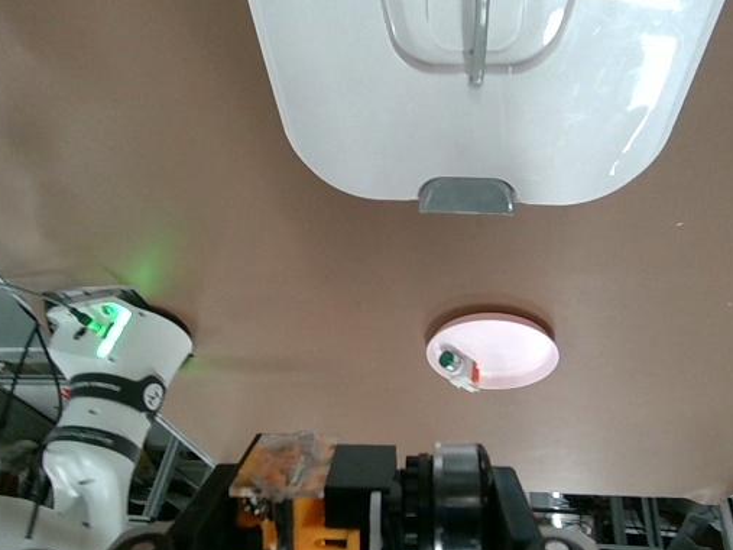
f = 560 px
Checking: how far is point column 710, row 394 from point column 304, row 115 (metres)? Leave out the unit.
0.777

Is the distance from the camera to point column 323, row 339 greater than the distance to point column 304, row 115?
Yes

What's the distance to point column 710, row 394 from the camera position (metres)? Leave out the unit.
0.807

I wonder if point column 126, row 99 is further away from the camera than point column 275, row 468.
Yes

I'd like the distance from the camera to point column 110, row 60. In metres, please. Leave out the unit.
0.515

